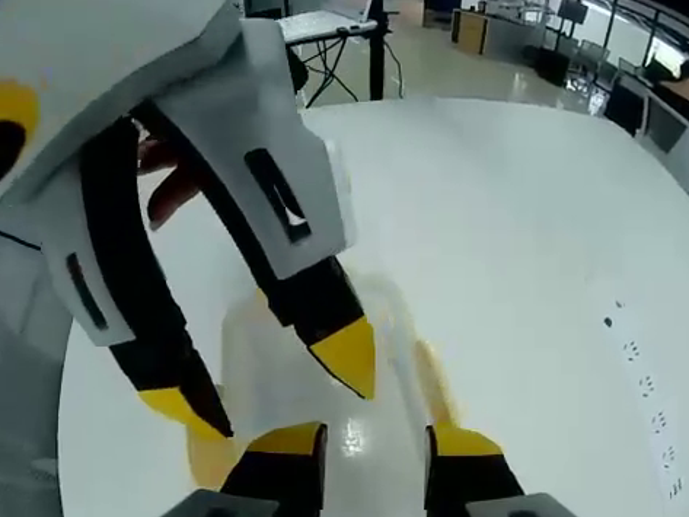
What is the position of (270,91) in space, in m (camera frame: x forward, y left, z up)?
(0.060, 0.017, 0.038)

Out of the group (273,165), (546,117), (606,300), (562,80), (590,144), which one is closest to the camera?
(273,165)

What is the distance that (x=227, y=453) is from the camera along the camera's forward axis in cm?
18.1

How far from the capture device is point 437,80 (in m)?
2.556

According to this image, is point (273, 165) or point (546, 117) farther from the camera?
point (546, 117)

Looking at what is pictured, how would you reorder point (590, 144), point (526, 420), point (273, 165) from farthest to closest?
point (590, 144), point (526, 420), point (273, 165)

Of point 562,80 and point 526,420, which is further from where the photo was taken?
point 562,80

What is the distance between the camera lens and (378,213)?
324mm

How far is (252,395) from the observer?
0.211 m

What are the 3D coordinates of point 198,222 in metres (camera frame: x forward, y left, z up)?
(0.339, 0.175, 0.045)

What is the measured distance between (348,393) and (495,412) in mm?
113

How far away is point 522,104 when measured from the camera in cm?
53.5

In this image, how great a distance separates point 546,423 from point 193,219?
1.381 feet

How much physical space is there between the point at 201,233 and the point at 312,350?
284 mm

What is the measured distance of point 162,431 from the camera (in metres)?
0.190

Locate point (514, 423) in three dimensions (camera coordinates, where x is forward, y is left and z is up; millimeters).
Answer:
(180, -126, -123)

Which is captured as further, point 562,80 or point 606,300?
point 562,80

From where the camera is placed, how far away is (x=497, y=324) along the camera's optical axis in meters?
0.235

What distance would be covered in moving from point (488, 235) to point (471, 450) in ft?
0.858

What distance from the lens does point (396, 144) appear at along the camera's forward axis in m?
0.413

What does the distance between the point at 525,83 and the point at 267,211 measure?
4026 mm

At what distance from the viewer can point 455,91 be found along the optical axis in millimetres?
2382

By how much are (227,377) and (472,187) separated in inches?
13.27
